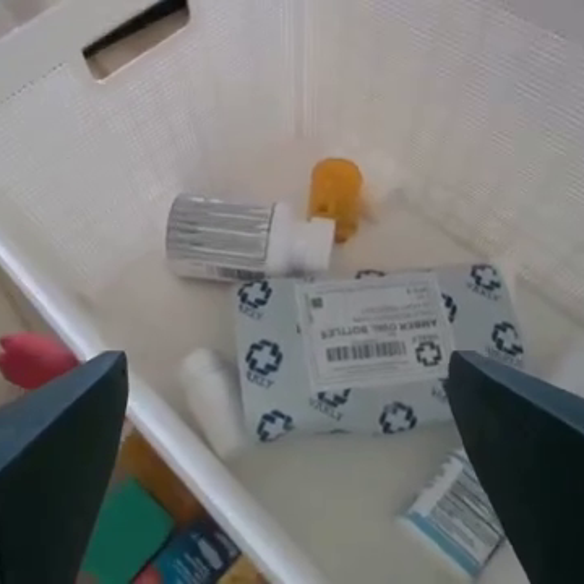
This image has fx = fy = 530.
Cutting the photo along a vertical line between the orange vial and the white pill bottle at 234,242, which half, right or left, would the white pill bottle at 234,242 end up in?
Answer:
left
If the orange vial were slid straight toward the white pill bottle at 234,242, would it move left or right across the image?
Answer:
left
